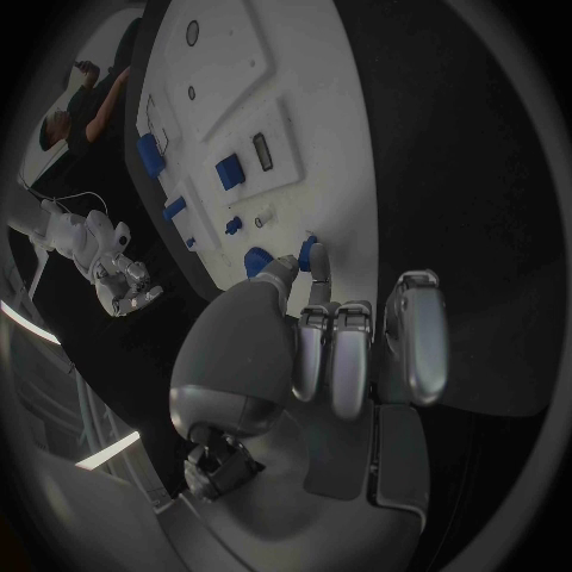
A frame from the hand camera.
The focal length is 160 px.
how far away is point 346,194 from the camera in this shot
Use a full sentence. The z-distance from the camera to point 346,194 is 9.9 cm.
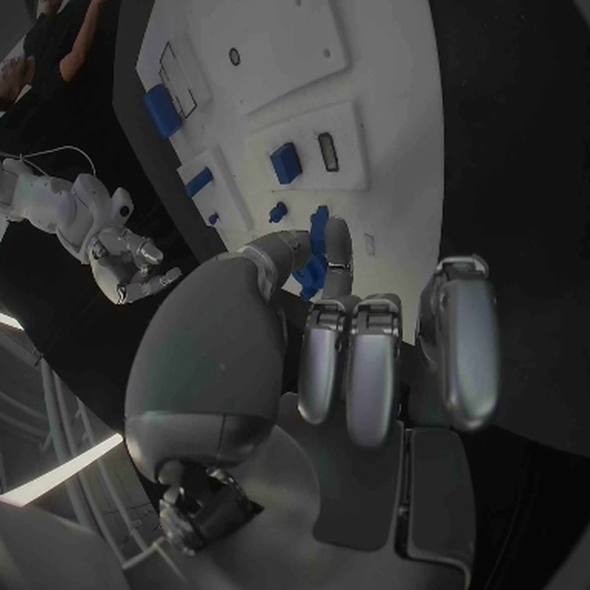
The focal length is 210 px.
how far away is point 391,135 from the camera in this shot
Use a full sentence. The z-distance from the camera to point 391,135 is 10.1 cm.
